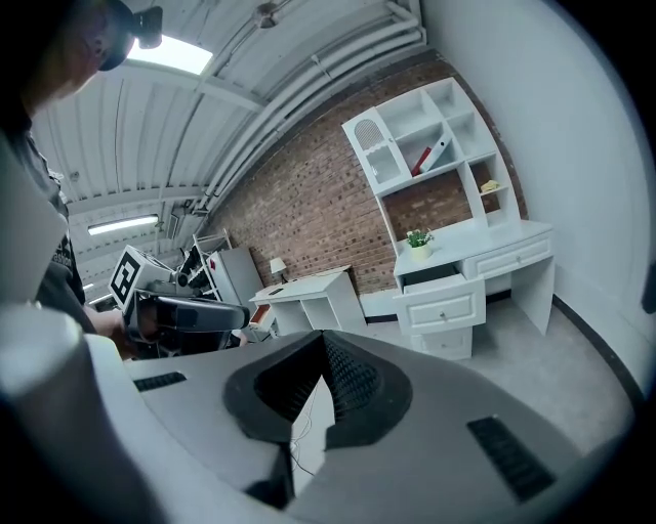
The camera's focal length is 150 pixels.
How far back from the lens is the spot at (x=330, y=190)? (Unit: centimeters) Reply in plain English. From where the picture was taken, the spot at (x=330, y=190) is about 158.0 centimeters away.
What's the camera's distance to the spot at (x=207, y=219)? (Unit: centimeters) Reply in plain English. From where the picture was taken, the spot at (x=207, y=219) is about 293.0 centimeters away.
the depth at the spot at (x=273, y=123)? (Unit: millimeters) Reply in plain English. In this image, the depth of the spot at (x=273, y=123) is roughly 1366 millimeters.
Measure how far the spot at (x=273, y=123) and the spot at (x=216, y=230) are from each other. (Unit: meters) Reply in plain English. A straight line from the spot at (x=273, y=123) to the spot at (x=216, y=230) would be 2.552 meters long.
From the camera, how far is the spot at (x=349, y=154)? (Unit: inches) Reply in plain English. Along the camera's viewing axis, the spot at (x=349, y=154) is 54.3 inches out.
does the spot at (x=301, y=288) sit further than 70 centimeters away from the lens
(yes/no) Yes.
